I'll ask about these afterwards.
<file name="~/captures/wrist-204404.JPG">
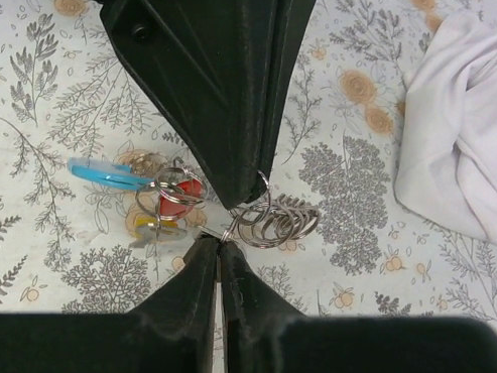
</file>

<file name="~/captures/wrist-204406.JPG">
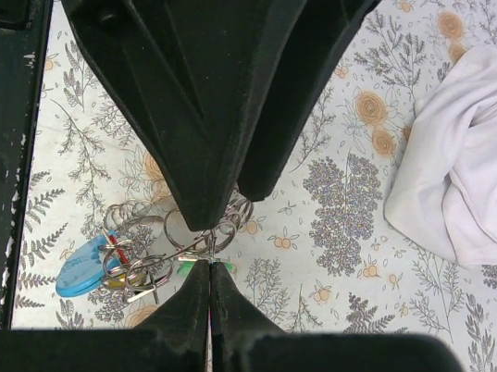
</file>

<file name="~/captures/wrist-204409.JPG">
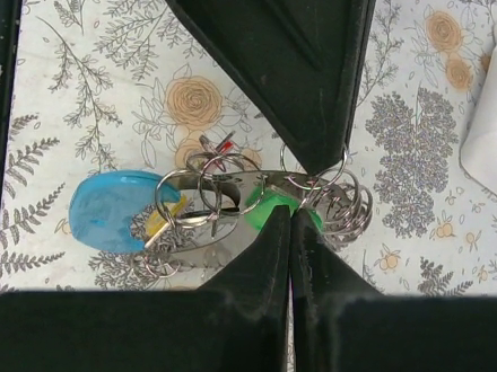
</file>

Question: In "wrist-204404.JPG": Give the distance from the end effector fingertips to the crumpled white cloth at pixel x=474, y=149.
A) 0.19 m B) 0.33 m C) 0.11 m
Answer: B

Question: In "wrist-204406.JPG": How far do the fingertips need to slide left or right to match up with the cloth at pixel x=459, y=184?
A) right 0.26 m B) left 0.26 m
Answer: A

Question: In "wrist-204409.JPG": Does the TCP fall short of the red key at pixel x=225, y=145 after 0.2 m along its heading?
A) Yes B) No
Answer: B

